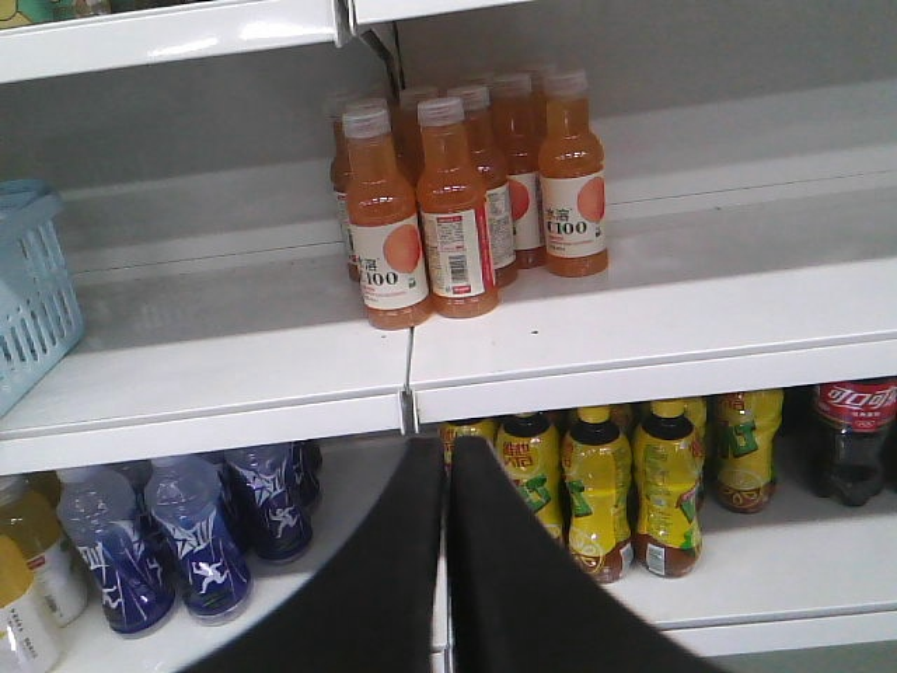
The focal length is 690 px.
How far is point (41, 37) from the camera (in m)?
0.433
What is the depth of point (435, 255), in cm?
64.0
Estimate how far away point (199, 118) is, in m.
0.807
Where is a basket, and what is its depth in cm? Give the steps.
Pixel: (42, 323)
Endpoints: (42, 181), (42, 377)
Span in the image = 377 - 181 = 196 px
Actual span ≈ 18.7 cm
Depth = focal length × actual span / span in the image = 690 × 18.7 / 196 = 65.8 cm
